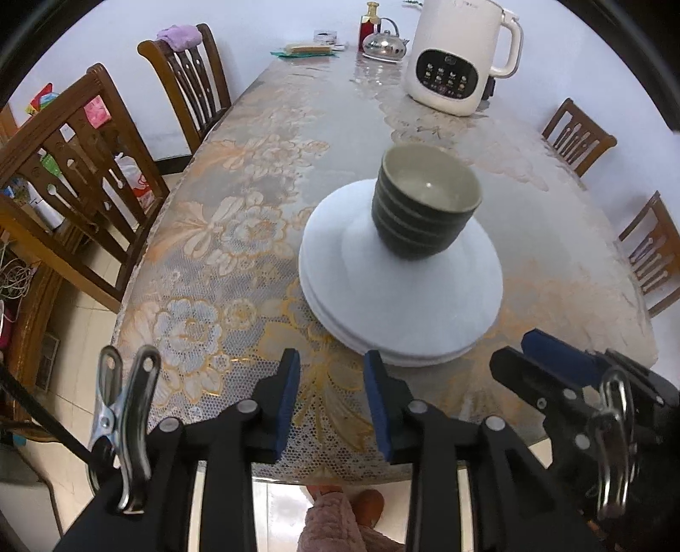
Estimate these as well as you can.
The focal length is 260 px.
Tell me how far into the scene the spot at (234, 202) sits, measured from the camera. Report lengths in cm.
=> 22.6
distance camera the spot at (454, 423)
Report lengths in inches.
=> 2.7
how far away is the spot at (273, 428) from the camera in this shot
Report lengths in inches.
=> 2.8
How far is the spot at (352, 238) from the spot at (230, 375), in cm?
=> 12.4
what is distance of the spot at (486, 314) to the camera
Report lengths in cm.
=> 15.1
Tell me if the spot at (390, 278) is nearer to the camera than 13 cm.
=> Nope
